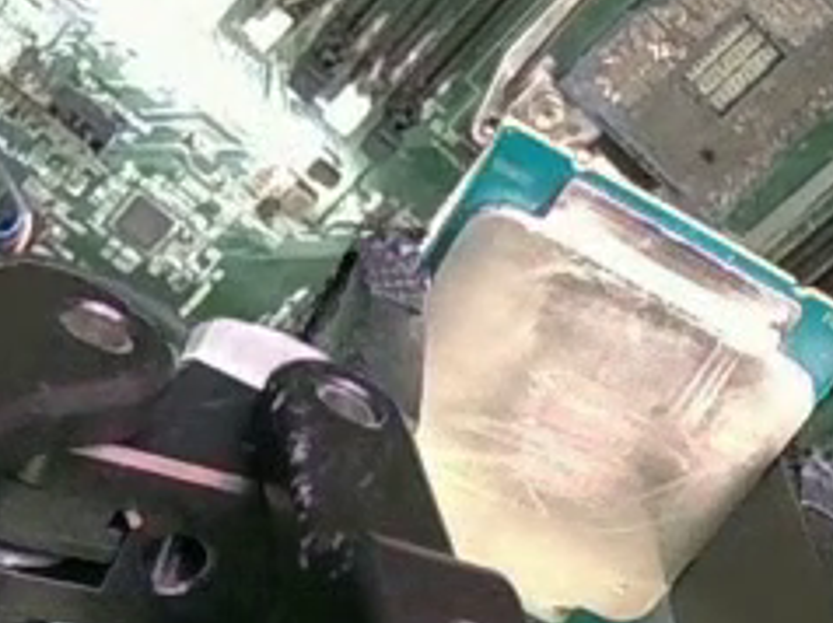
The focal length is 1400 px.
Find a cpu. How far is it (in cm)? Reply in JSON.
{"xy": [603, 425], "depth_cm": 14.6}
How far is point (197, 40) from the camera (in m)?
0.305
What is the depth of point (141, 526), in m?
0.104
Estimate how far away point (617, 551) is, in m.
0.156
